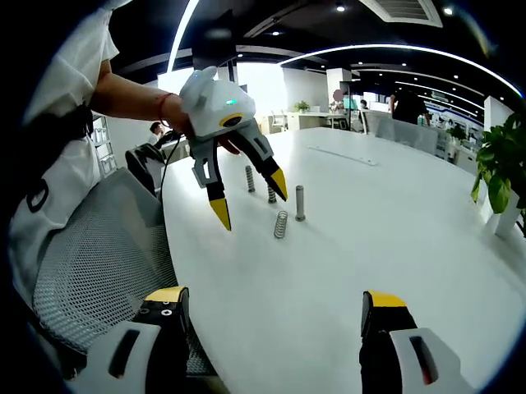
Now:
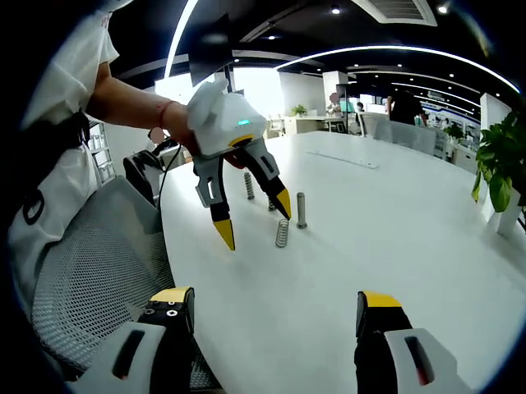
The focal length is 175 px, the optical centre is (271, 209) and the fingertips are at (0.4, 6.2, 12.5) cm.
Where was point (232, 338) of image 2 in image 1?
[229, 331]
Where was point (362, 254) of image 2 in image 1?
[361, 250]
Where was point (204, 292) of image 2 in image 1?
[202, 285]
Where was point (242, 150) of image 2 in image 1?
[235, 133]
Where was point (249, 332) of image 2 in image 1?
[246, 325]
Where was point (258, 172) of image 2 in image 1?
[252, 154]
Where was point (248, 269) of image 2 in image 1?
[247, 262]
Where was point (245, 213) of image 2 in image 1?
[244, 204]
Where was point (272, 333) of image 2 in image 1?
[269, 327]
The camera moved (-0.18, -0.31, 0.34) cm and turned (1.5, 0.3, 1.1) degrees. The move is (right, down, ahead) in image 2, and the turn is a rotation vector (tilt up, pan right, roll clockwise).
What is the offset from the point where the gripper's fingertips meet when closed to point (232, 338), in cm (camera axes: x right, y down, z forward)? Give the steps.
In image 1: (229, 331)
Lens distortion: too large to triangulate
Depth ~ 13.5 cm
Right of the camera ~ -3.9 cm
Down from the camera ~ 12.8 cm
From the fingertips = (right, down, depth) - fingertips = (-3.9, 12.8, 13.5) - (0.4, 6.2, 12.5) = (-4.3, 6.6, 1.0) cm
Would closing now pinch that exact spot? no
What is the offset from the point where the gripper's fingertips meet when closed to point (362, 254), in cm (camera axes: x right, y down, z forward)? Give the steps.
In image 1: (361, 250)
Lens distortion: too large to triangulate
Depth ~ 20.7 cm
Right of the camera ~ 12.4 cm
Down from the camera ~ 6.1 cm
From the fingertips = (right, down, depth) - fingertips = (12.4, 6.1, 20.7) - (0.4, 6.2, 12.5) = (12.0, -0.1, 8.2) cm
Would closing now pinch that exact spot? no
